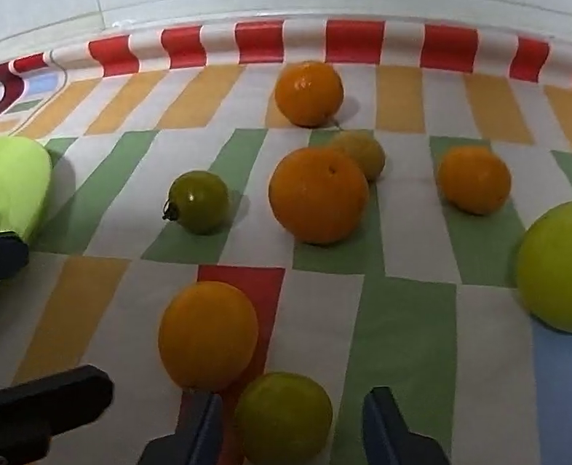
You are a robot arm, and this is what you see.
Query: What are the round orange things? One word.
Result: Fruit
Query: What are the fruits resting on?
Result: A colorful striped cloth
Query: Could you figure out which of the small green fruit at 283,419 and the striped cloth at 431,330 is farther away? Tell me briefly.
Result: The striped cloth, by depth.
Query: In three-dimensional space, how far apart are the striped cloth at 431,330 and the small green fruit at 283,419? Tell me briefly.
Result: Approximately 7.0 centimetres.
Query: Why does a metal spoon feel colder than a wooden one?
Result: Metal conducts heat away from your hand faster than wood does.
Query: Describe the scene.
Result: Several round orange, green and brownish fruits are spread out on a colorful striped cloth. Dark gripper fingers reach in from the bottom, close to a green fruit. Part of a light green object shows at the left edge.
